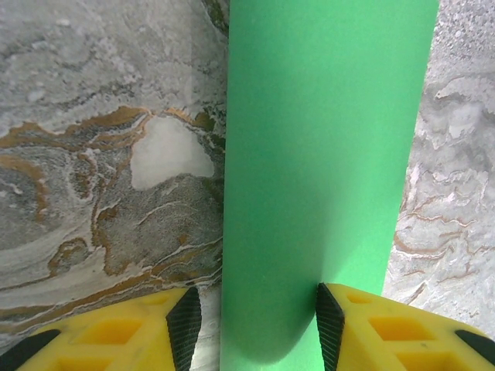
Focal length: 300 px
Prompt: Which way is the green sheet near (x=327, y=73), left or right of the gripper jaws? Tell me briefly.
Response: right

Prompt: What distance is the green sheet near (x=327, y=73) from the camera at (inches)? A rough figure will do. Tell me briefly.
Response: 3 in from the camera.

